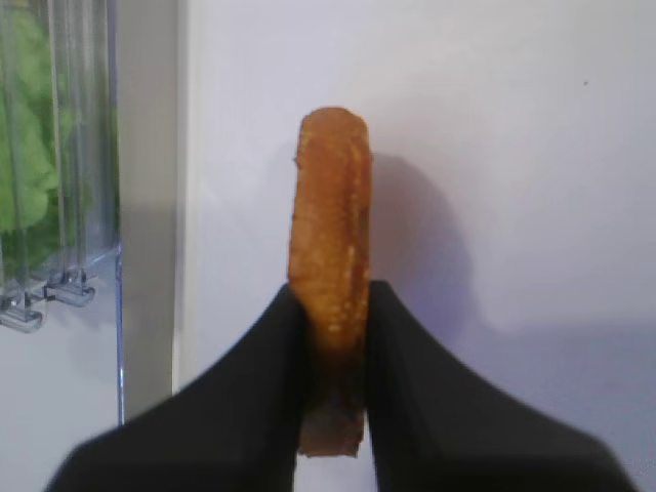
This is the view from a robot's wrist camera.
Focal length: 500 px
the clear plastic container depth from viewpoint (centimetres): 18.2
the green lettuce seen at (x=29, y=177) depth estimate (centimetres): 17.4
